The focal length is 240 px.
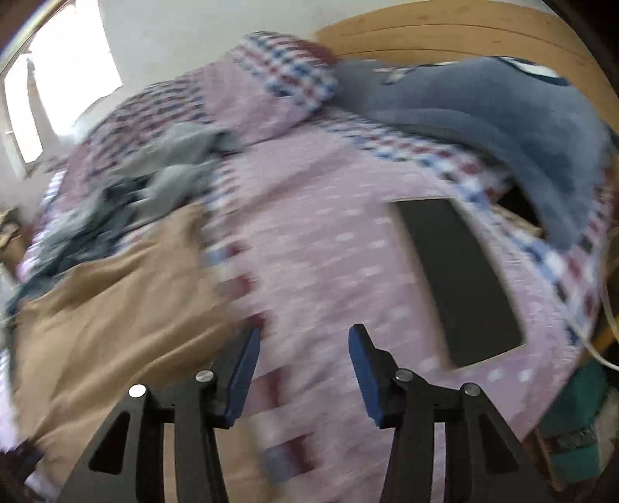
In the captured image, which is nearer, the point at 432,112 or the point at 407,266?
the point at 407,266

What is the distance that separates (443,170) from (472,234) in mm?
119

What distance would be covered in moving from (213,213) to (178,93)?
74.9 cm

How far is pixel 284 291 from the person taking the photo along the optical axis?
0.18m

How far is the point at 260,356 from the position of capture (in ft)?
0.50

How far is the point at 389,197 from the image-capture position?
227 millimetres

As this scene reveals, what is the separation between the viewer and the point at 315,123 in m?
0.57

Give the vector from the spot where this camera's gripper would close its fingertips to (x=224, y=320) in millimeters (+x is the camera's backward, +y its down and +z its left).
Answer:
(-29, 0, 58)

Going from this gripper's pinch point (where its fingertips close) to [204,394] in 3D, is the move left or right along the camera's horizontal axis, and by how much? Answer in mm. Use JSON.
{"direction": "left", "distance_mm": 38}

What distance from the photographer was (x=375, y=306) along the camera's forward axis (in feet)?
0.52

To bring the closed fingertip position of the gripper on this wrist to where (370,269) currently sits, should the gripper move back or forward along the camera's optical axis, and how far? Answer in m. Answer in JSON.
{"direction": "forward", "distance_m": 0.049}

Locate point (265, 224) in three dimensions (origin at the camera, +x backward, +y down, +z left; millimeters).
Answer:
(-249, -47, 42)

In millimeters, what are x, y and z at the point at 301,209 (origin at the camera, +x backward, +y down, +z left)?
(-254, -65, 4)

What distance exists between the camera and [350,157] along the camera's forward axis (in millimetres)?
362

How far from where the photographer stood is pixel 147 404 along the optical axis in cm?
6.0

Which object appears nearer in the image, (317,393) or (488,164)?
(317,393)

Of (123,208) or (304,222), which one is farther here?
(123,208)

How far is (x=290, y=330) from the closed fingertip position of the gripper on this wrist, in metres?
0.03

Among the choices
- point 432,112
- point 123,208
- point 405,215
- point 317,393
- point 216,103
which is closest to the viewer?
point 317,393

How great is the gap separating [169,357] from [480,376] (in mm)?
214

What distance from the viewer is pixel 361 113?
1.745ft

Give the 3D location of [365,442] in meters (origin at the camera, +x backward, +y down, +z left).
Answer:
(-0.107, 0.100, -0.035)

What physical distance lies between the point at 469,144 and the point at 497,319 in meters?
0.26

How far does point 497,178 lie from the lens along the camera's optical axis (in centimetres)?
21.7

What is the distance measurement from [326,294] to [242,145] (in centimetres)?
47.5

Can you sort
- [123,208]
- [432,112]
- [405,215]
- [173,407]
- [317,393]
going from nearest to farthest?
[173,407]
[317,393]
[405,215]
[432,112]
[123,208]

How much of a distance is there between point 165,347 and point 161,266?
9.3 centimetres
